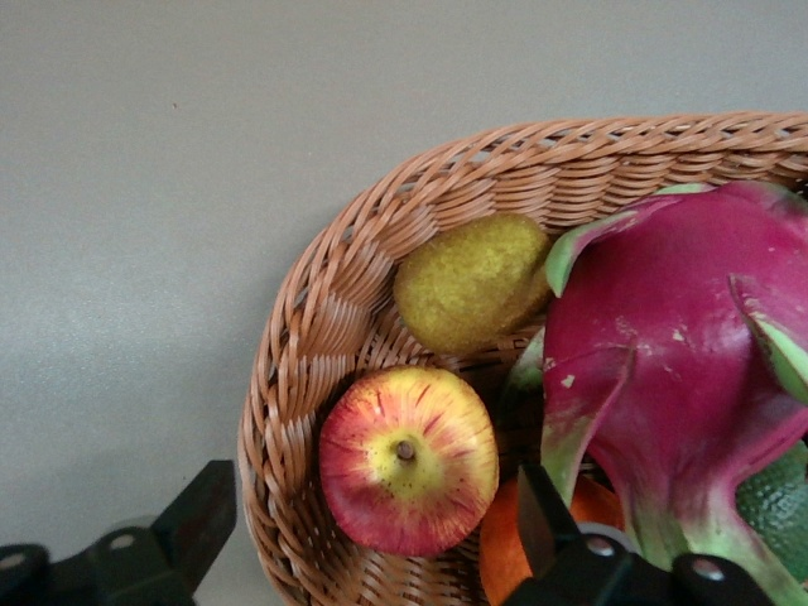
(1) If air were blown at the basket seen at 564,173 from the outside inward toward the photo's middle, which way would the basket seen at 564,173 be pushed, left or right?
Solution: Left
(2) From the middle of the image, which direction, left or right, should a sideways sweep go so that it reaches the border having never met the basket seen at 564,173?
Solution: Left
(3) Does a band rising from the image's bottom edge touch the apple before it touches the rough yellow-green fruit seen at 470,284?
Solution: Yes
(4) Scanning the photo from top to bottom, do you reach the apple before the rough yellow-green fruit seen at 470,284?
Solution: No
